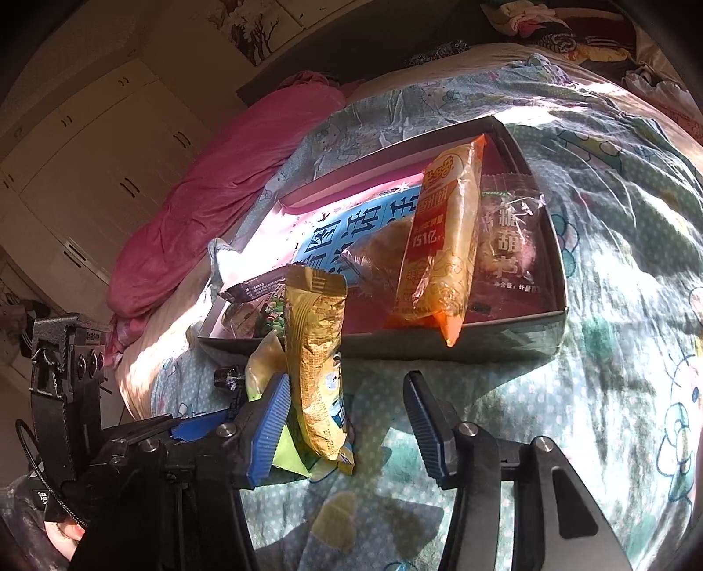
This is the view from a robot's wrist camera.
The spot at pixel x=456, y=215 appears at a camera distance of 9.8 cm.
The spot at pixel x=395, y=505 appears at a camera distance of 10.4 cm.
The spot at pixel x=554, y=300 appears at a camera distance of 8.6 cm.
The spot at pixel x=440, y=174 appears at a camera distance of 11.2 cm.
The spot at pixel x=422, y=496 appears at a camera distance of 10.0 cm.
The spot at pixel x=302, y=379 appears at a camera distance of 11.1 cm.
